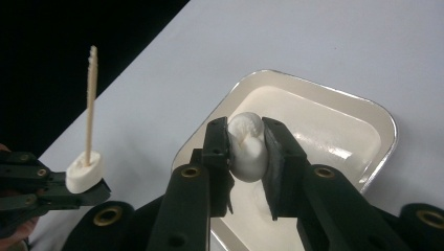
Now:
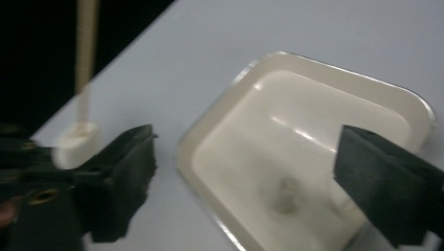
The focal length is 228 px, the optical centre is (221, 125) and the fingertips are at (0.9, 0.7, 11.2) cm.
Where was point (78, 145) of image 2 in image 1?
[84, 174]
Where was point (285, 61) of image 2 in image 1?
[270, 78]
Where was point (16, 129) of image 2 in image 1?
[28, 157]
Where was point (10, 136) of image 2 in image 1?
[25, 164]
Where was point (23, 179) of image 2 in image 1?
[40, 202]
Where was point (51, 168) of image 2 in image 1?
[64, 192]
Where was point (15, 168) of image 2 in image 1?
[31, 194]
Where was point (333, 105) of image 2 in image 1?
[315, 118]
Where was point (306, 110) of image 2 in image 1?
[290, 123]
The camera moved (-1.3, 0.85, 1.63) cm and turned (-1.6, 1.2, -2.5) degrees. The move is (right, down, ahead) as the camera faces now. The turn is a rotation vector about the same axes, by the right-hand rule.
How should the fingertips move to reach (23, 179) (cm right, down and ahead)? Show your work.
Match in image 1: (40, 202)
Lens distortion: small
Without the rotation = (40, 202) rotated by (1.6, -1.2, 2.5) degrees = (31, 188)
Parallax in y = 188 - 179 = 9 px, too small to triangulate
Depth ~ 13.4 cm
Right of the camera = (x - centre x) * depth / focal length = (23 - 221) * 13.4 / 228 = -11.6 cm
Down from the camera = (y - centre y) * depth / focal length = (179 - 125) * 13.4 / 228 = 3.2 cm
Offset = (right, down, depth) - fingertips = (-11.6, 3.2, 13.4) - (0.9, 0.7, 11.2) = (-12.5, 2.5, 2.2) cm
Between the fingers? no
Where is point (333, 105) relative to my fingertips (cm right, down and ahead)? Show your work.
Match in image 1: (315, 118)
Lens distortion: small
Without the rotation = (315, 118) rotated by (1.6, -1.2, 2.5) degrees = (310, 116)
Parallax in x = 310 - 333 = -23 px
Pixels from centre = 310 - 221 = 89 px
Depth = (focal length * move right - pixels from centre * move ahead) / parallax = (228 * (-1.3) - 89 * 1.63) / (-23) = (-296.4 - 145.07) / (-23) = -441.47 / (-23) = 19.2 cm
Right of the camera = (x - centre x) * depth / focal length = (333 - 221) * 19.2 / 228 = 9.4 cm
Down from the camera = (y - centre y) * depth / focal length = (105 - 125) * 19.2 / 228 = -1.7 cm
Offset = (right, down, depth) - fingertips = (9.4, -1.7, 19.2) - (0.9, 0.7, 11.2) = (8.5, -2.4, 8.0) cm
Between the fingers? no
